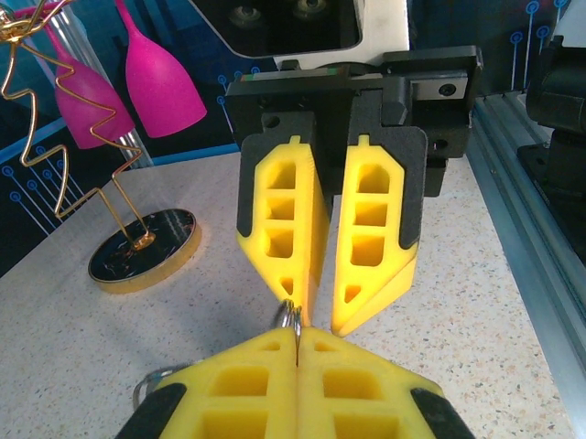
Point x=89, y=325 has a depth from the camera of 16.1 inches.
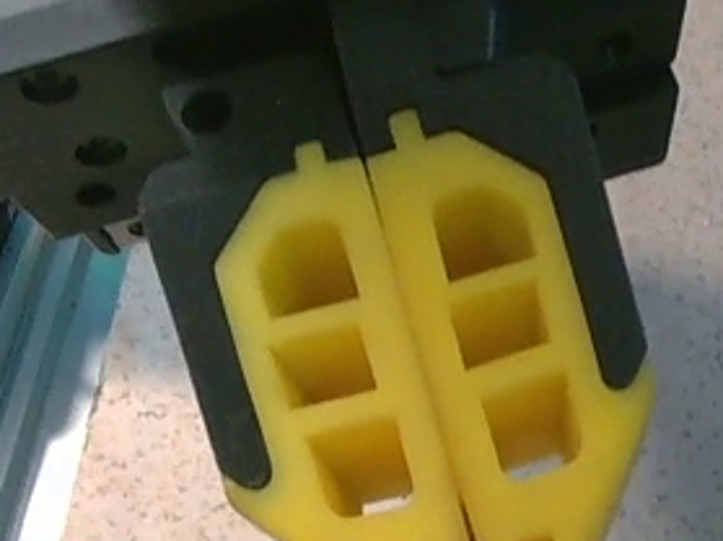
Point x=226, y=430 has a depth from the camera of 4.6 inches.
